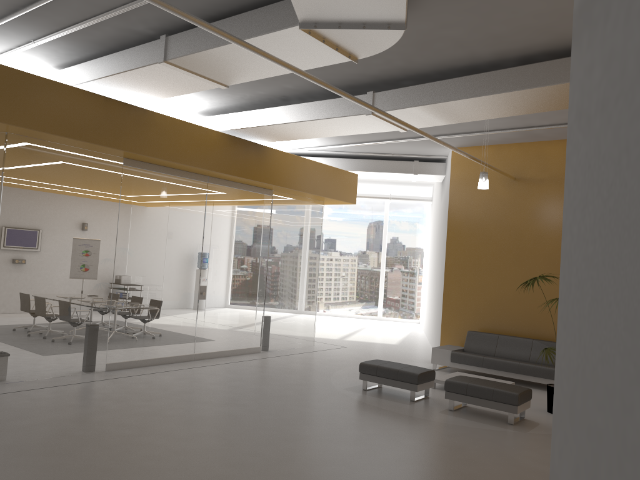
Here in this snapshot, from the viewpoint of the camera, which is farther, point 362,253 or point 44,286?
point 362,253

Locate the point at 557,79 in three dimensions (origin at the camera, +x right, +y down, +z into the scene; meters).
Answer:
(2.69, -1.82, 6.28)

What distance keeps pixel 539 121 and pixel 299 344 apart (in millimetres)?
6553

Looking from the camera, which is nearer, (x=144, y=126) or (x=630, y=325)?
(x=630, y=325)

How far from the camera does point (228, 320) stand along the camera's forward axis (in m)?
10.4

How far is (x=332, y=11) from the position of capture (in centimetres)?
494

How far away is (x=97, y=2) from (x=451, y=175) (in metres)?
7.82

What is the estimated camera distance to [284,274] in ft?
38.1

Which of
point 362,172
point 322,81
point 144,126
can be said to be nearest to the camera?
point 322,81

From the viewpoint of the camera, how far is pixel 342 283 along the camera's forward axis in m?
20.0

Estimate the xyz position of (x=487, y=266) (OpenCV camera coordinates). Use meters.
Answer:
(3.34, 0.53, 11.08)

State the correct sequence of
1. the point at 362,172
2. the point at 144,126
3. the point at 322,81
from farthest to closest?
1. the point at 362,172
2. the point at 144,126
3. the point at 322,81

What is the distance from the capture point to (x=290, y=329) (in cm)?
1185

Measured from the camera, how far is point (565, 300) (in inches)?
137

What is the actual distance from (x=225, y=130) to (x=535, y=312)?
21.8 feet

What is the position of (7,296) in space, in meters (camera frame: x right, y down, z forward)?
(-4.10, 0.74, 7.28)

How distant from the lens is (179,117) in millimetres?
10315

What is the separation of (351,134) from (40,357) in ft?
18.7

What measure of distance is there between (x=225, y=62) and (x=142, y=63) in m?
1.15

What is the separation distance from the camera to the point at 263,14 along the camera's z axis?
5.57 metres

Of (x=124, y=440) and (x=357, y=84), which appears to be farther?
(x=357, y=84)

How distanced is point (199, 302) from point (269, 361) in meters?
1.69

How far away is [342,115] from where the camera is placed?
26.5ft
